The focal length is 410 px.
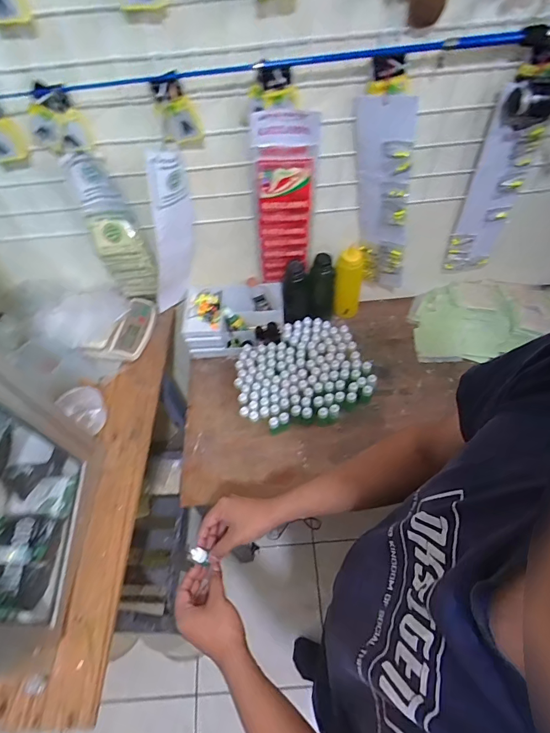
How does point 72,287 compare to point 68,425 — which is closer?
point 68,425

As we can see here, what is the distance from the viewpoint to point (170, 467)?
120.9 centimetres

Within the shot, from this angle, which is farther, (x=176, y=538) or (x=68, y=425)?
(x=176, y=538)

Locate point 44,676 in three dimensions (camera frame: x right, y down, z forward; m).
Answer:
(-0.325, 0.438, 0.580)

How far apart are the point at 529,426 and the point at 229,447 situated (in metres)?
0.664

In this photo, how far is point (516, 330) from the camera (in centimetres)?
92.9

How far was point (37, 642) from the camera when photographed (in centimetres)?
54.7

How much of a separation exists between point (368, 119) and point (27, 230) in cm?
68.7

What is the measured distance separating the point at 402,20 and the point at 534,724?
73.4cm

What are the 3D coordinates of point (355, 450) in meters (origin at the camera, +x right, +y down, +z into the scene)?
(0.169, 0.176, 0.857)

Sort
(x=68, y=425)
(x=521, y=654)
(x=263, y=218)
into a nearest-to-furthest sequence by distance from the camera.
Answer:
(x=521, y=654) → (x=68, y=425) → (x=263, y=218)

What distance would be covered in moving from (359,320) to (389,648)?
2.598 feet

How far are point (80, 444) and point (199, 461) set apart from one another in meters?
0.244

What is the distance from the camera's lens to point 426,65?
1.975ft

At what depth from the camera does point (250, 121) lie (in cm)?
67.8

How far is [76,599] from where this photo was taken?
2.108ft

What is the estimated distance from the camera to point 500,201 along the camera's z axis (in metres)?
0.800

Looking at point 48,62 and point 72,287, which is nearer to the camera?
point 48,62

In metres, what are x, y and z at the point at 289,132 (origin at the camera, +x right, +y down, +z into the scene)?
(0.024, -0.393, 0.688)

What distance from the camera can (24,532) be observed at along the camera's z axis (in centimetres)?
61.0

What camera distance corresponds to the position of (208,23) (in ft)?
1.927

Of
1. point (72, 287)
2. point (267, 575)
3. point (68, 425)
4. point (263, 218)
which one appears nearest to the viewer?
point (68, 425)

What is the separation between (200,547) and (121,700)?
37.04 inches
